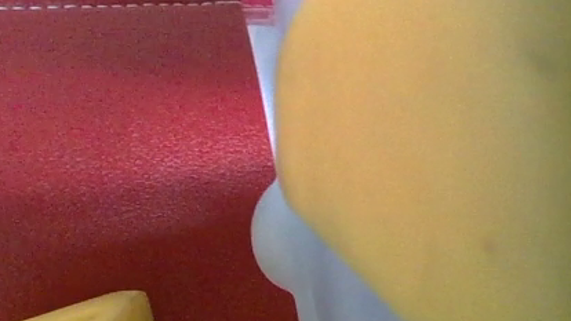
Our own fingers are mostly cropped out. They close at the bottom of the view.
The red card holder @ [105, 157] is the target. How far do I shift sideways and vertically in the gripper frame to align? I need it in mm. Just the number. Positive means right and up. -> -34, 22
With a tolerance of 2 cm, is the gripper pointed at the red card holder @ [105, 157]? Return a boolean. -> false
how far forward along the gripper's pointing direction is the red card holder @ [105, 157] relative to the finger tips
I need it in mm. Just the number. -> 16
